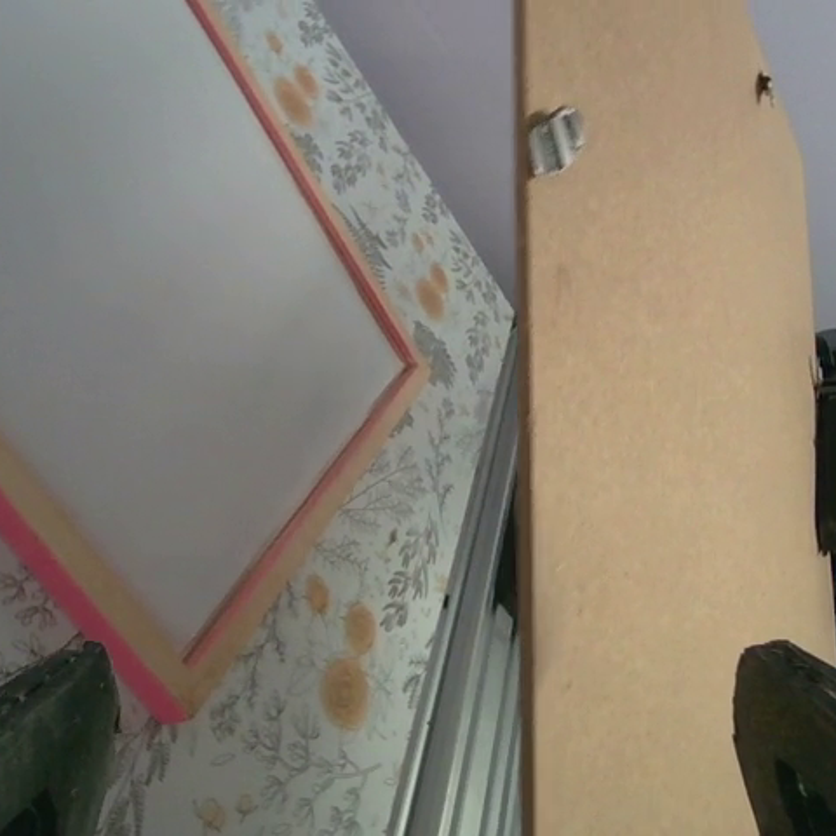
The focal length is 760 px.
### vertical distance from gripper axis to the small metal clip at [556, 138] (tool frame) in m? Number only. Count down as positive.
-0.060

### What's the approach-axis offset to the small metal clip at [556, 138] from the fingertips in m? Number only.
0.060

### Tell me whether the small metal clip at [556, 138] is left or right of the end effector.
right

